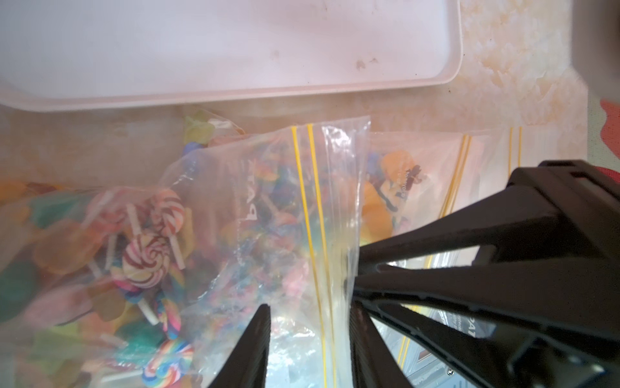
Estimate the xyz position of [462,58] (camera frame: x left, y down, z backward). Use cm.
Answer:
(-18.4, -14.4, -25.3)

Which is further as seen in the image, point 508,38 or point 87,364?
point 508,38

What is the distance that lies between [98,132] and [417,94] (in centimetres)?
27.3

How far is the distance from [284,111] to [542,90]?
1.310 feet

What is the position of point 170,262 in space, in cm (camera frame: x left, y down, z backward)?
(7.4, 3.7, -11.8)

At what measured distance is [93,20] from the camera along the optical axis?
5.16 inches

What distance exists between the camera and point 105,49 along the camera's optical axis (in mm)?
134

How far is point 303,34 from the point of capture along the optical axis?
0.584ft

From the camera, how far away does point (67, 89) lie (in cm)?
12.9

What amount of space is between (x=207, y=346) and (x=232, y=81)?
0.546 feet

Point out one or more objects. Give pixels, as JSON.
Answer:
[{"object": "ziploc bag", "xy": [268, 219]}]

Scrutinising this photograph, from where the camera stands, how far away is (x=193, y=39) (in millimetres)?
150

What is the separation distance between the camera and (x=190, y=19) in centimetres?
14.9

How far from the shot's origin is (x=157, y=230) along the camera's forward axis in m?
0.12

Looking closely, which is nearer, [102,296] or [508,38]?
[102,296]

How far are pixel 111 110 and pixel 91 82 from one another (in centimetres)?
1.7

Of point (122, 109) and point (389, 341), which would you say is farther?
point (389, 341)

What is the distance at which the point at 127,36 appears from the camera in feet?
0.45
